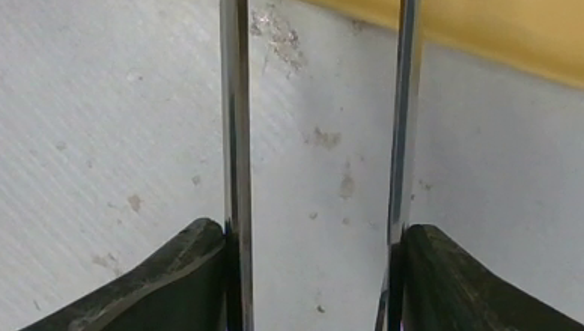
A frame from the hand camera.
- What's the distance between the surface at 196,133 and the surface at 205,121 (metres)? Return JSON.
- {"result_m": 0.005}
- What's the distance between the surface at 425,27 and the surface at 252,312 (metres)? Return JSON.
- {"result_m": 0.109}
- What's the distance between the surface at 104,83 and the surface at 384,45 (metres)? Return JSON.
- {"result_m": 0.089}
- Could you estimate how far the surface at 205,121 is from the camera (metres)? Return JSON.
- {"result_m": 0.208}
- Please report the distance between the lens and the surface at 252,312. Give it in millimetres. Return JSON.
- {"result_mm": 221}
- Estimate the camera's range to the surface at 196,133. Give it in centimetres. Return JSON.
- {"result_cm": 21.0}
